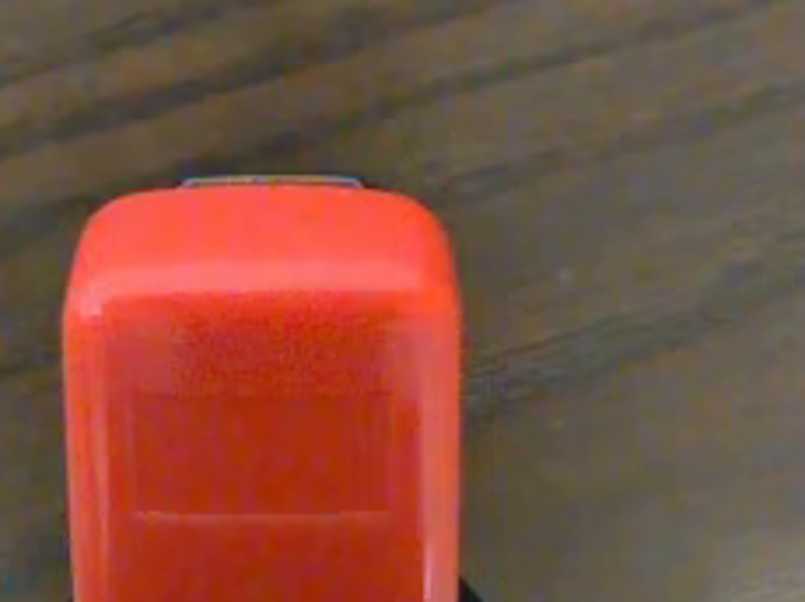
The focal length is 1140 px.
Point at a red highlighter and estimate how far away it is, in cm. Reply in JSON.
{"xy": [264, 309], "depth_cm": 6.2}
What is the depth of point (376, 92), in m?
0.093
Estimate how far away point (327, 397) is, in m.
0.063
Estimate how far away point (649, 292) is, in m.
0.097
